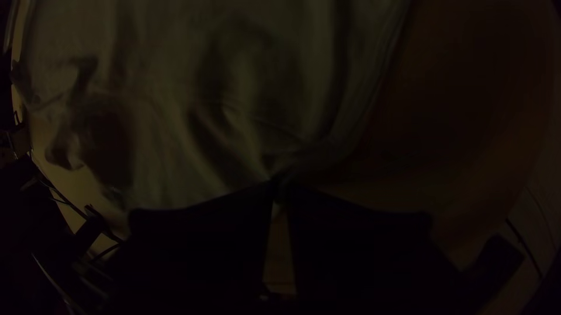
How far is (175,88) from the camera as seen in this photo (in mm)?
88

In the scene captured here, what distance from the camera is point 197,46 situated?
79 mm

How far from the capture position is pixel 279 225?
0.111 m

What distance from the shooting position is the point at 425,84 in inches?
3.37

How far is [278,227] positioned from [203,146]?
65 millimetres

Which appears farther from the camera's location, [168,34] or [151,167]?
[151,167]

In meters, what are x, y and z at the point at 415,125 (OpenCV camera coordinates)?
(0.077, -0.004, 0.095)

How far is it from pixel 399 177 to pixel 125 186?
190mm

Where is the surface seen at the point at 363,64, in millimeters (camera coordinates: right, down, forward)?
(35, -29, 75)

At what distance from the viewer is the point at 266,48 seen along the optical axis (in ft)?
0.255

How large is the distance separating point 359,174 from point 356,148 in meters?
0.022

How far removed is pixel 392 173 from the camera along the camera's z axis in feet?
0.353

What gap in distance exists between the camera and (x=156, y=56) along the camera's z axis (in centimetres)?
8.3

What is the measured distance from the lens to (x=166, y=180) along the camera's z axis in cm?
11.1

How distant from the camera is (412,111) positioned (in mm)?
92

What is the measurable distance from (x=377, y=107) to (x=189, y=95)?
91 mm

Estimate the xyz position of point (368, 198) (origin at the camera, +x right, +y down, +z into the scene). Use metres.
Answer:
(0.056, 0.041, 0.114)

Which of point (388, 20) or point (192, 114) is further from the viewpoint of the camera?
point (192, 114)

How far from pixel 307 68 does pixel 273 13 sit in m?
0.027
